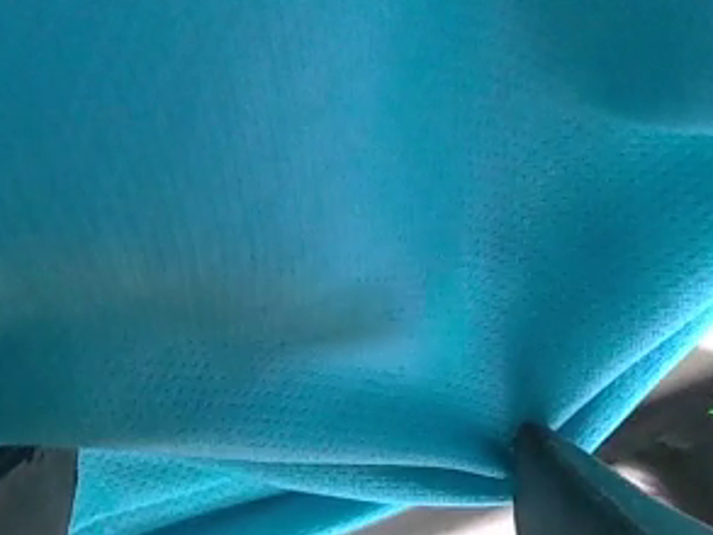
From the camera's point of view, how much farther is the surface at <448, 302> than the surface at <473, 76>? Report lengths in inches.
0.8 inches behind.

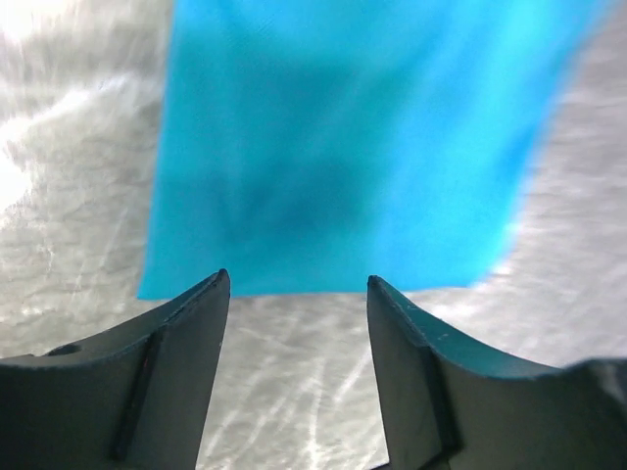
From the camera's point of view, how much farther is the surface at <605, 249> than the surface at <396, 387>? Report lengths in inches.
11.6 inches behind.

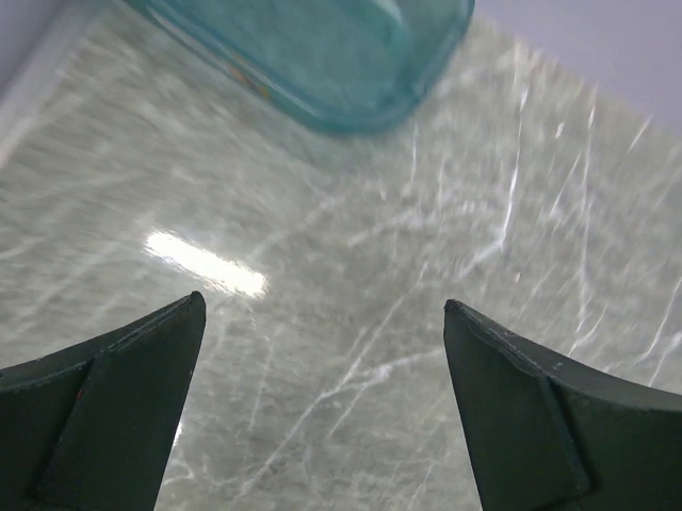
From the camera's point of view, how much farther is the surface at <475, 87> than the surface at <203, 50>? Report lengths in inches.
4.2 inches behind.

